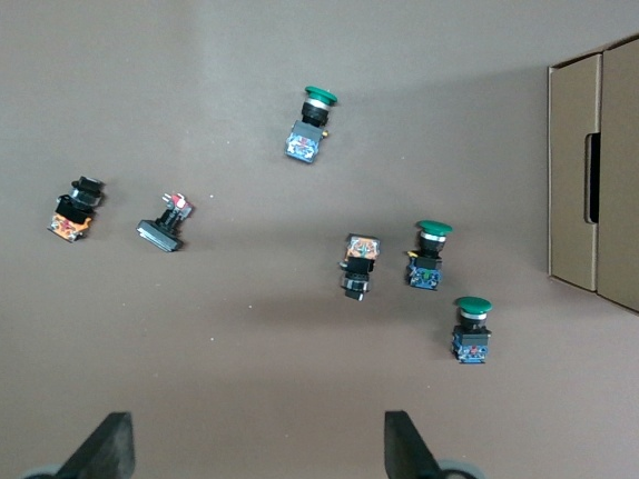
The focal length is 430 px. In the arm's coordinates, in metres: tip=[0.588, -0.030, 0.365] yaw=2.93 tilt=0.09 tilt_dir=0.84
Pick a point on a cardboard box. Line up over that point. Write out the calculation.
Cardboard box: pixel (592, 106)
Spot straight below the gripper: (287, 256)
Error right in the image: about 0.297 m
Error up in the image: about 0.158 m
Image right, in the arm's axes = (cos(yaw), sin(yaw)) = (cos(2.93), sin(2.93)) = (-0.978, 0.210)
Image up, in the arm's axes = (-sin(yaw), cos(yaw)) = (-0.210, -0.978)
Move = error right * image right + error up * image up = 0.297 * (-0.978, 0.210) + 0.158 * (-0.210, -0.978) = (-0.324, -0.092) m
Target = tip + move = (0.588, -0.030) + (-0.324, -0.092) = (0.264, -0.122) m
Distance to move = sqrt((-0.324)^2 + (-0.092)^2) = 0.337 m
Already lined up (within 0.02 m)? 0.337 >= 0.02, so no
